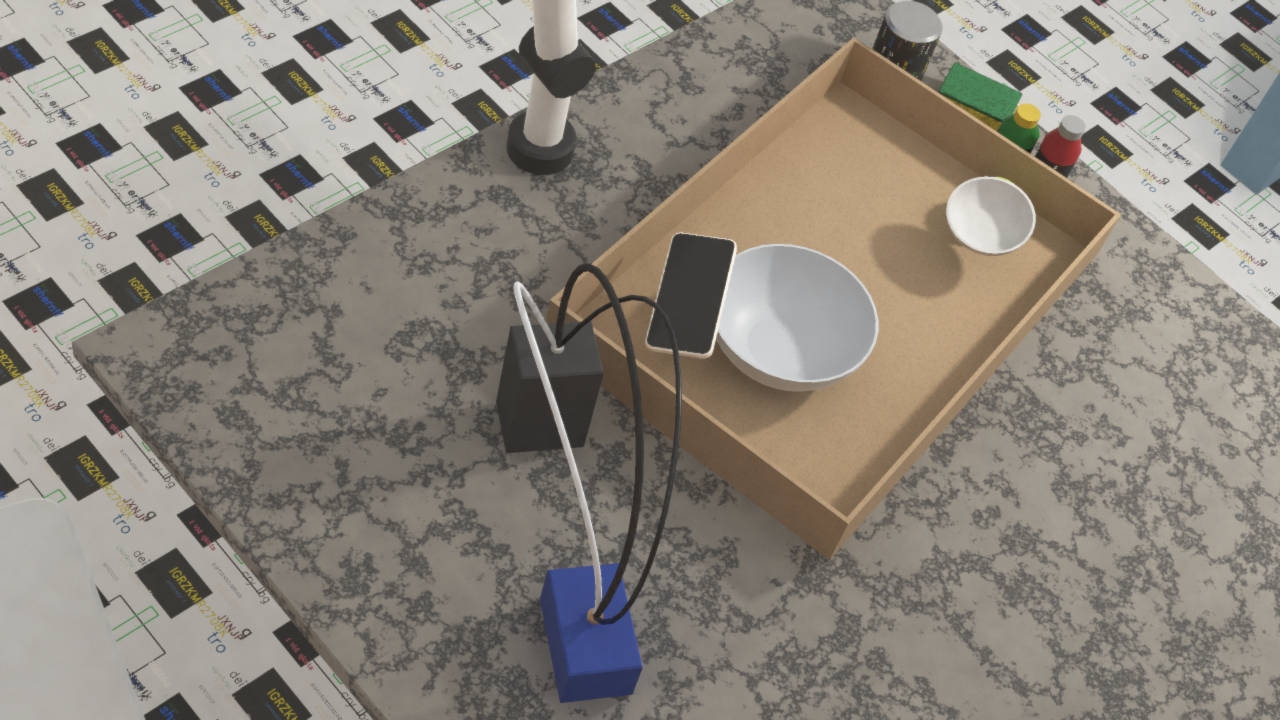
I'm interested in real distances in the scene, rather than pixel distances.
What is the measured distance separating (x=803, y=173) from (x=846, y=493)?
1.512 ft

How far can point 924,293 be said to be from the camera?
213.2cm

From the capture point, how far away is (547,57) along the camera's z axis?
200.2 centimetres

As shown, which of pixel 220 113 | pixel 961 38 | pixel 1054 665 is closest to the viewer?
pixel 1054 665

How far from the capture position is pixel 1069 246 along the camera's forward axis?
2218 millimetres

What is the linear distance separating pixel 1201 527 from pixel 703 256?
2.072 feet

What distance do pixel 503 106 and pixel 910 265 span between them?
1410 mm

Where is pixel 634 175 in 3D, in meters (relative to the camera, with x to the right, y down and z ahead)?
(-0.007, -0.222, 2.166)

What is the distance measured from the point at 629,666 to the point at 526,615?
5.42 inches

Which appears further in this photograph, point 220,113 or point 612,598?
point 220,113

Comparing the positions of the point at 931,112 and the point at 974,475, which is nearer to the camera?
the point at 974,475

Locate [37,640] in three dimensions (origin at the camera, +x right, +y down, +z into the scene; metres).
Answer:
(-0.709, 0.330, 2.118)

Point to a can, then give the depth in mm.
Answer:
(909,36), 2233 mm

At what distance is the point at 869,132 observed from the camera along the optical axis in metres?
2.274

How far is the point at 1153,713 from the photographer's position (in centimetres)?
185.3

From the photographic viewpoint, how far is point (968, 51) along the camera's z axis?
3.703 meters

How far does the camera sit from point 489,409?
193.1 cm

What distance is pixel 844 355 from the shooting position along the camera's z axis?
202.7cm
